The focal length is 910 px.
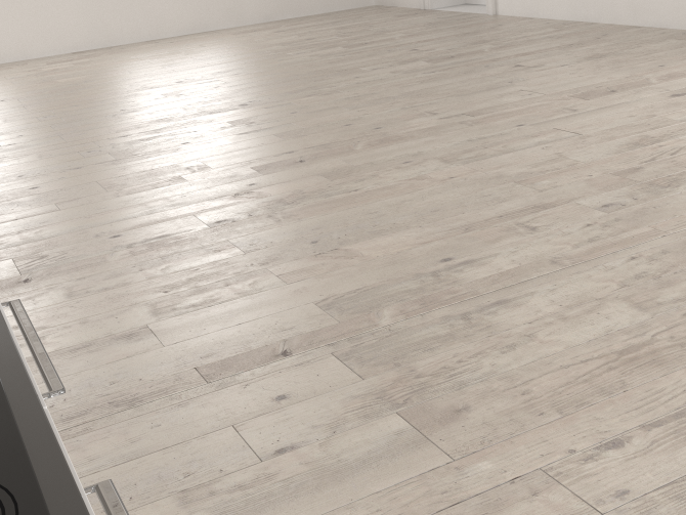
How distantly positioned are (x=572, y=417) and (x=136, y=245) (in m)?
2.32

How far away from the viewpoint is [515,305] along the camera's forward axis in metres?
3.32

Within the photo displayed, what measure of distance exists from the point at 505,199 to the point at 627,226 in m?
0.65

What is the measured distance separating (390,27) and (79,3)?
404cm

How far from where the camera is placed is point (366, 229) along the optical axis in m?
4.18

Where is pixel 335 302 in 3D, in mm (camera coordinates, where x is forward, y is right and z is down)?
(3467, -31, 166)

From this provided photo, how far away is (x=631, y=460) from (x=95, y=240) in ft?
9.13

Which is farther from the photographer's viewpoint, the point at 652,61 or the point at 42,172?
the point at 652,61

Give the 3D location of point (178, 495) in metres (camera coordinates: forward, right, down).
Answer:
(2.43, -0.43, 0.61)

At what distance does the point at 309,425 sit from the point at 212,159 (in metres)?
3.19

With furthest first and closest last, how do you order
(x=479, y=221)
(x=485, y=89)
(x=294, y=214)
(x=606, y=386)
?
(x=485, y=89)
(x=294, y=214)
(x=479, y=221)
(x=606, y=386)

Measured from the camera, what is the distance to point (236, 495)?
2.42 m

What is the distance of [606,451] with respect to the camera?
2.48m

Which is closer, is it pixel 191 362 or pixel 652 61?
pixel 191 362

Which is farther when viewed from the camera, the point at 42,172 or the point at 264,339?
the point at 42,172

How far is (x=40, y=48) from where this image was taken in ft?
36.5

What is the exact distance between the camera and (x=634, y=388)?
9.03 feet

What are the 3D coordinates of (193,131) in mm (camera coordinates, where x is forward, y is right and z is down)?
(6388, -1074, -897)

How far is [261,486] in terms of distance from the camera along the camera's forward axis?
8.01ft

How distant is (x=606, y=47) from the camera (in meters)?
8.06

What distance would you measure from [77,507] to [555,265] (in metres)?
2.93

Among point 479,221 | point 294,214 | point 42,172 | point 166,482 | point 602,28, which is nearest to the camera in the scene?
point 166,482

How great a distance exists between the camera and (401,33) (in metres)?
10.1
